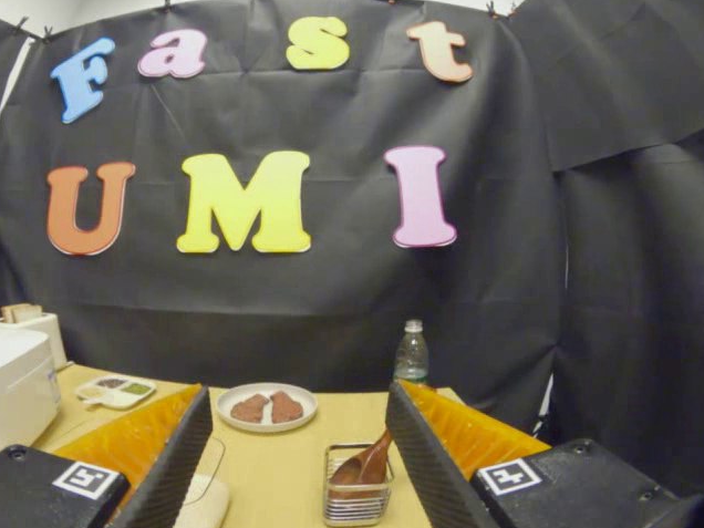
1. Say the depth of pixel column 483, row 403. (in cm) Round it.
92 centimeters
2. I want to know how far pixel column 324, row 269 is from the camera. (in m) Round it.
0.87 meters
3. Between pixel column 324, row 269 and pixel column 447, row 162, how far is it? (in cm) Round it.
46 centimeters
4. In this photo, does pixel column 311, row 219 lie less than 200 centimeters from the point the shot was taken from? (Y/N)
Y
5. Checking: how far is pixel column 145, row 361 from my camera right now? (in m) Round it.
0.83 meters
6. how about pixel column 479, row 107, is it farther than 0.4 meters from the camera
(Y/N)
Y
